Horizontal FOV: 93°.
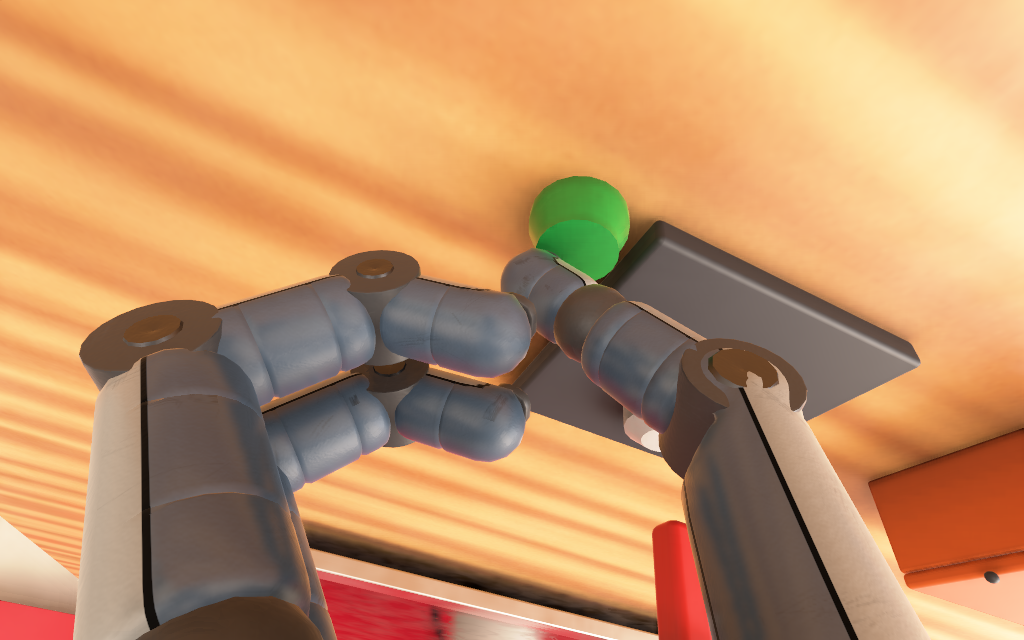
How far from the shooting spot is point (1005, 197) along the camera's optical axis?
0.12 meters

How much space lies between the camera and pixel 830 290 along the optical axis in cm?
14.6

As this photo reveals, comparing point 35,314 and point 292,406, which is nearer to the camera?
point 292,406

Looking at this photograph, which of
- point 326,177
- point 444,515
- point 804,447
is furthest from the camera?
point 444,515

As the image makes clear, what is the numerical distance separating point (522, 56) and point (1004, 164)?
114 mm

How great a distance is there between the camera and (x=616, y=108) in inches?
4.47

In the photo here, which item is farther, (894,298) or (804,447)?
(894,298)

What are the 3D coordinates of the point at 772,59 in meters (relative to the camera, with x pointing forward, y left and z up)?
(0.102, -0.055, 0.055)

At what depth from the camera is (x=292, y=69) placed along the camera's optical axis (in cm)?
11.6

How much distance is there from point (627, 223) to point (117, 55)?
0.14 meters

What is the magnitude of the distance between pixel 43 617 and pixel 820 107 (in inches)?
65.21

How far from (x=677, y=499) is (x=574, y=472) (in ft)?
0.20

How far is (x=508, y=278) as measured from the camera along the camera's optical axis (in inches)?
4.62

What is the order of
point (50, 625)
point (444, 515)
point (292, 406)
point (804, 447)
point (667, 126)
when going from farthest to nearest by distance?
point (50, 625)
point (444, 515)
point (667, 126)
point (292, 406)
point (804, 447)

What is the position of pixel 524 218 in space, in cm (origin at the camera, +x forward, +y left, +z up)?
(14.0, -0.4, 2.9)

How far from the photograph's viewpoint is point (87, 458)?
0.34 m

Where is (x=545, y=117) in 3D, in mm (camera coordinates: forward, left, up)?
(117, -8, 49)

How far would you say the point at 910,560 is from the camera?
7.90 inches

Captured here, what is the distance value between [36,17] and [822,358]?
23.1 cm

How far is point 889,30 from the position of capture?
9.6cm

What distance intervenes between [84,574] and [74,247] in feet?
0.60

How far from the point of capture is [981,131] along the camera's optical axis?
10.7 cm

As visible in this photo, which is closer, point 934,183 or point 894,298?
point 934,183
